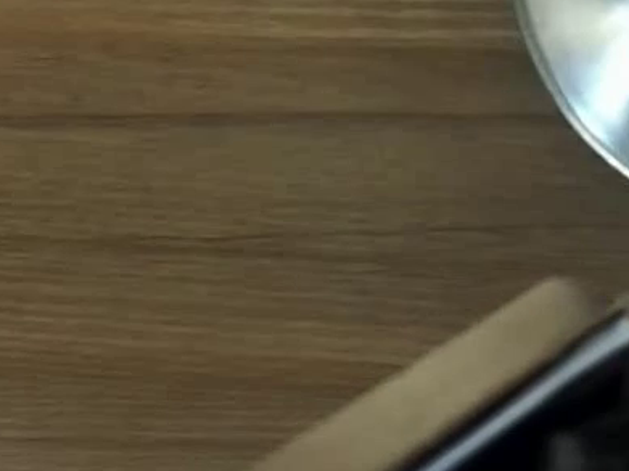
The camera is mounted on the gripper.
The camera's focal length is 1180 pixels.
* **point (613, 341) distance to camera:** 11.6 centimetres
* **range to point (148, 63):** 27.7 centimetres
* **point (438, 221) to point (415, 246) dist:** 1.0 centimetres
* **point (425, 246) z distance from camera:** 28.8 centimetres
* **point (415, 246) z-depth:** 28.8 centimetres
